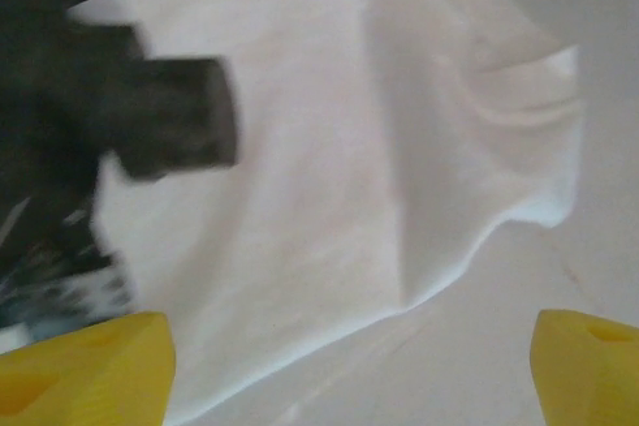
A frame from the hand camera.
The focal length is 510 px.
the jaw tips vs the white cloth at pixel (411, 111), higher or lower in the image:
Lower
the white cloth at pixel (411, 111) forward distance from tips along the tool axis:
12.9 cm
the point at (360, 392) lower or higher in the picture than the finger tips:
Lower
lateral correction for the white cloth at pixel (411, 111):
Right
